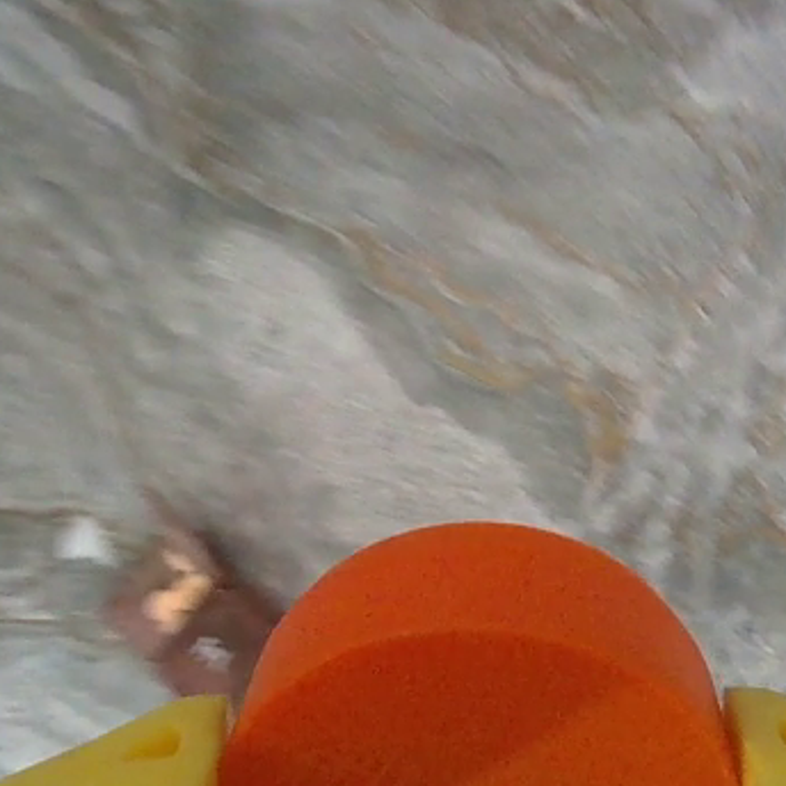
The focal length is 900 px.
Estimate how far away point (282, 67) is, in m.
0.321
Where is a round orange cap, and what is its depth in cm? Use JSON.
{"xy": [483, 764], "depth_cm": 7.5}
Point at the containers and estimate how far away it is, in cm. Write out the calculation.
Location: (190, 615)
Endpoints: (140, 651), (226, 563)
Span in pixels = sqrt((226 - 140)^2 + (651 - 563)^2) = 123 px
Actual span ≈ 4.2 cm
Distance = focal length * actual span / span in pixels = 900 * 4.2 / 123 = 30.7 cm
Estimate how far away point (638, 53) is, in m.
0.291
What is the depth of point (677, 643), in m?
0.082
